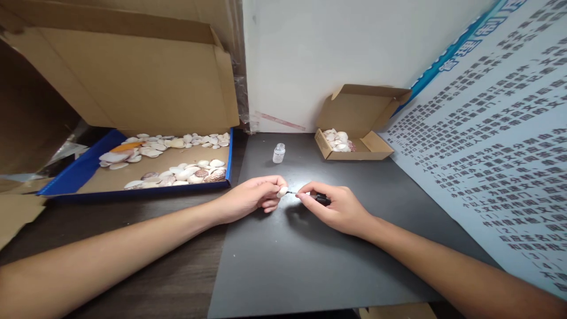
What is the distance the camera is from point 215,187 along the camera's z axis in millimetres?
259

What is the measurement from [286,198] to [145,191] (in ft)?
0.846

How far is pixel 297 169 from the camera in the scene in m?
0.332

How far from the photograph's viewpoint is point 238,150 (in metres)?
0.357

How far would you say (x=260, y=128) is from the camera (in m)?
0.405

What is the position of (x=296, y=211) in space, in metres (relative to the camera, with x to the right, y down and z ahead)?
(0.030, 0.126, 0.250)

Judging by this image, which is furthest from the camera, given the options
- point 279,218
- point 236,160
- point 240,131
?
point 240,131

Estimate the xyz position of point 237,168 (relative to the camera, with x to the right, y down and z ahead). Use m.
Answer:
(-0.096, 0.031, 0.316)

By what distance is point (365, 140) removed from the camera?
1.459ft

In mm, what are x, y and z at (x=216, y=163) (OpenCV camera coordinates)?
(-141, 16, 314)

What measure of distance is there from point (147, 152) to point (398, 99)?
2.006 feet

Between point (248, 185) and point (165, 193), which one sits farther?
point (165, 193)

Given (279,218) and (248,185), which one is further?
(279,218)

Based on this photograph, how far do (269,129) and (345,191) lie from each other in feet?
0.996

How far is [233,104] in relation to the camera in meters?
0.315

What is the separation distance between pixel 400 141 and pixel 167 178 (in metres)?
0.562

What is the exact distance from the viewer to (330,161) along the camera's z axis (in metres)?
0.367

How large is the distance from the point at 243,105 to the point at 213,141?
14.0 centimetres

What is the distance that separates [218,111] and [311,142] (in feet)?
0.898

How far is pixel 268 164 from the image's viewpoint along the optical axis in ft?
1.090

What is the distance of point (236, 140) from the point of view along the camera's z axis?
384 millimetres

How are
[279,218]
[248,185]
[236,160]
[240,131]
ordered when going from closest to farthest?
1. [248,185]
2. [279,218]
3. [236,160]
4. [240,131]
